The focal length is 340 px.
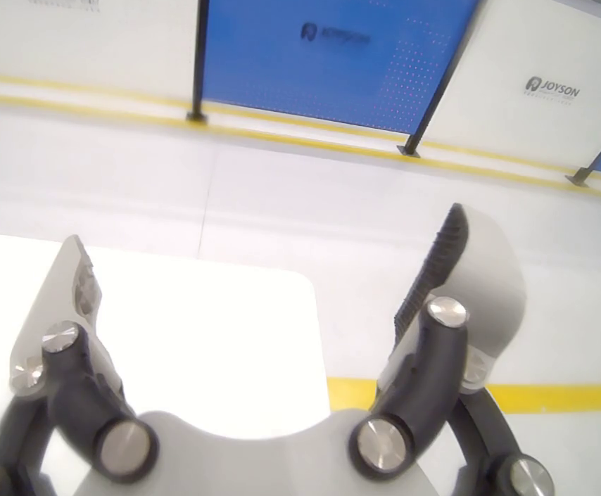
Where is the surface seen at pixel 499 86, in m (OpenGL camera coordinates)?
(1.238, 1.003, -2.107)

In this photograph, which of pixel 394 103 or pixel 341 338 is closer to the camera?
pixel 341 338

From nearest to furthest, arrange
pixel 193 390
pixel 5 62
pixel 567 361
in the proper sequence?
pixel 193 390
pixel 567 361
pixel 5 62

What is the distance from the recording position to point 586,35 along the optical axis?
1916 millimetres

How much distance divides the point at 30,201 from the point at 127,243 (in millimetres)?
483

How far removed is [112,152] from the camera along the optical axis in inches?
62.62

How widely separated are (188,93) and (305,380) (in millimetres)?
2016

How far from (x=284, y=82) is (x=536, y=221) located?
5.467 feet

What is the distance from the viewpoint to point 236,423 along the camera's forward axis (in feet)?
1.13

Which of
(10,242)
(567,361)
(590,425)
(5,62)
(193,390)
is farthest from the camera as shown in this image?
(5,62)

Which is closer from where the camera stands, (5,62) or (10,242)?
(10,242)

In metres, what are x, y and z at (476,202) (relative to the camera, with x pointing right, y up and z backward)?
(1.008, 0.265, -2.026)

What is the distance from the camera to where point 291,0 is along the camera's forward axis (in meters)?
1.65

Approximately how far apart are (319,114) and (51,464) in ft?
7.00

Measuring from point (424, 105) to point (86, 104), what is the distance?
6.811ft

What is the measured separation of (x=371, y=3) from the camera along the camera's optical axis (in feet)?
5.57

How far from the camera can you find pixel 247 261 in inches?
52.38

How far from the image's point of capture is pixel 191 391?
13.93 inches

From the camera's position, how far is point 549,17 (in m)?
1.83

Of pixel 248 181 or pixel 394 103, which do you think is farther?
pixel 394 103

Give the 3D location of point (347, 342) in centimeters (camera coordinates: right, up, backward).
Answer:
(15.5, -32.2, -120.2)

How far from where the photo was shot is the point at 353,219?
1662 millimetres

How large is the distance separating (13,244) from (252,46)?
177.7 cm
